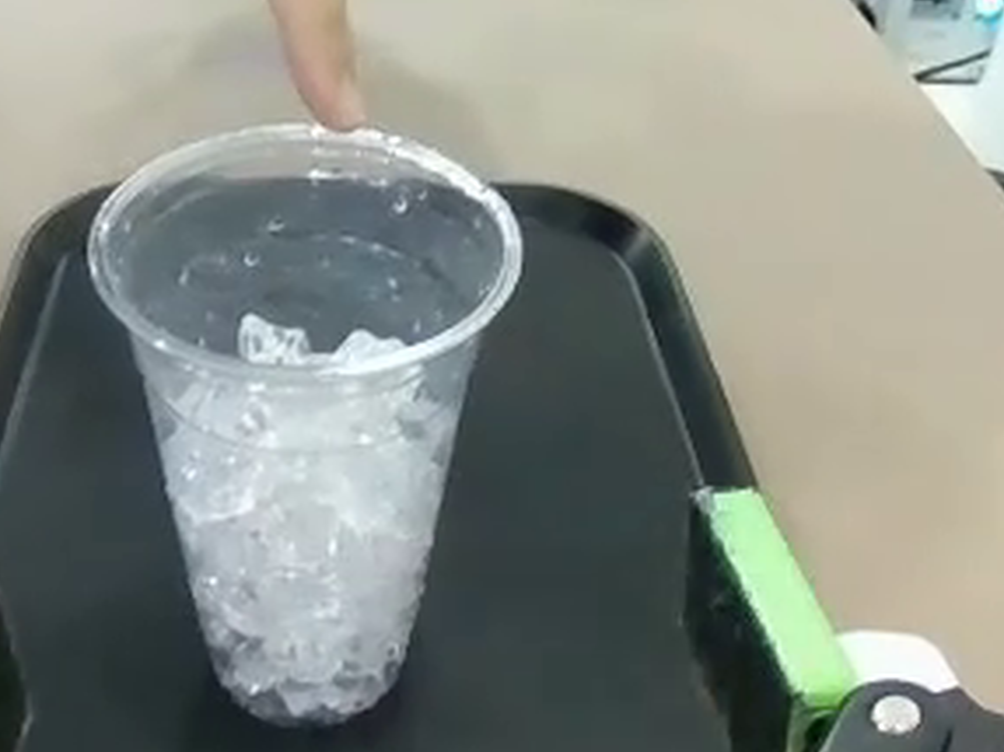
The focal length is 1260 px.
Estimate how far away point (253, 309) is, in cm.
31.1
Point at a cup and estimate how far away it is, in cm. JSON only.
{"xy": [306, 400], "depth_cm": 25.2}
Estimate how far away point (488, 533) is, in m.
0.398
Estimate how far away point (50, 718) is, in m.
0.333
